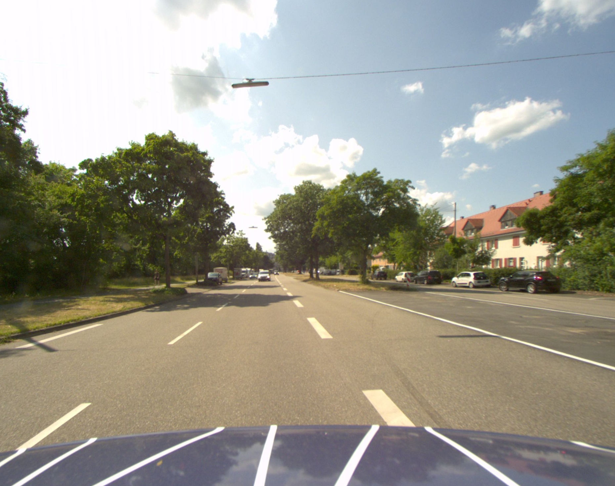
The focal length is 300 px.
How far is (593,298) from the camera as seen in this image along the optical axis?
18.8m

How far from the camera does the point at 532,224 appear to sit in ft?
85.2

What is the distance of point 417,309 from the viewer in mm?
12121

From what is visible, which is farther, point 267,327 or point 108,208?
point 108,208

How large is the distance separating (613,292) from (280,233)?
3667cm

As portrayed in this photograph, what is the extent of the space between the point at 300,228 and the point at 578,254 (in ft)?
93.4

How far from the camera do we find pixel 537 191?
45604mm

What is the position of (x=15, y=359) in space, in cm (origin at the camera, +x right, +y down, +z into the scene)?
(-617, 244, 546)

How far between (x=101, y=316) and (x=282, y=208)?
87.5 feet

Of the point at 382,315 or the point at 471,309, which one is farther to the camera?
the point at 471,309

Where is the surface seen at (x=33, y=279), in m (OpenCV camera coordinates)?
(-19.07, 2.44, 18.72)

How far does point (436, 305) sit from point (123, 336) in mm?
11934

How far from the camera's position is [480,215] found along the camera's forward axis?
187 feet

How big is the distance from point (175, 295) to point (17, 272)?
424 inches

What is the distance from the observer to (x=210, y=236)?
1313 inches

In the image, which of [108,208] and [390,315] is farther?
[108,208]

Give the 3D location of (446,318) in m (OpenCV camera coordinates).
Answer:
(4.23, 2.37, 9.68)

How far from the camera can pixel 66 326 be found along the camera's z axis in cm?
841

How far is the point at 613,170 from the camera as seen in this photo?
20.0m

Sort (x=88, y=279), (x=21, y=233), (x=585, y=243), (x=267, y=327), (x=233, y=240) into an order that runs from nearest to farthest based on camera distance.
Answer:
(x=267, y=327) → (x=21, y=233) → (x=585, y=243) → (x=88, y=279) → (x=233, y=240)

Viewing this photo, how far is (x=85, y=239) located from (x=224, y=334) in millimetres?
18951

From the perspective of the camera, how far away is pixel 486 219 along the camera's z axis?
5369 cm

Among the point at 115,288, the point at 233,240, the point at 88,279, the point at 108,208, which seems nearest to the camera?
the point at 108,208
